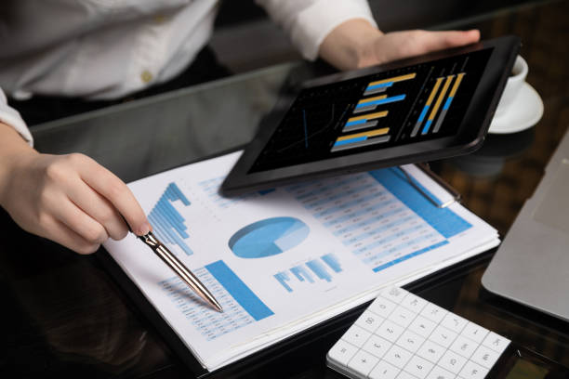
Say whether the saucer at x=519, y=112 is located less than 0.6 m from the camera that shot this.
no
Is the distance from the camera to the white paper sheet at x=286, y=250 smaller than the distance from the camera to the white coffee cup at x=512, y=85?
yes
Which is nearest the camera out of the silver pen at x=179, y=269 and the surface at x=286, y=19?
silver pen at x=179, y=269
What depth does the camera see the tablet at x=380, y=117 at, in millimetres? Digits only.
763
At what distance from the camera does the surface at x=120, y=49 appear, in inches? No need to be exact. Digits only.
38
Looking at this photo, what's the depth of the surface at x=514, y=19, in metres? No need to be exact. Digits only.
1.02
